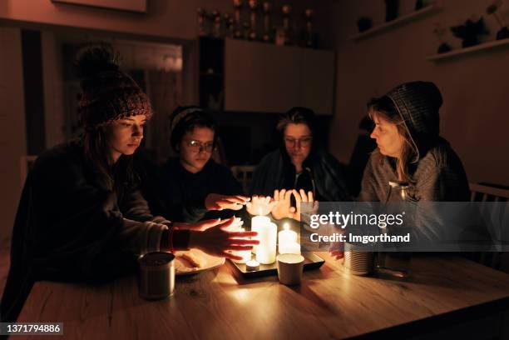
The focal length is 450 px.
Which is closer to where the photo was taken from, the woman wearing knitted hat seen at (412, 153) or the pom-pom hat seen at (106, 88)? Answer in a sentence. I'd say the pom-pom hat.
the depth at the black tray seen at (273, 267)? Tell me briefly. Maybe 1.40 m.
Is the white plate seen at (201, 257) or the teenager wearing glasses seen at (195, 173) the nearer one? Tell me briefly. Should be the white plate.
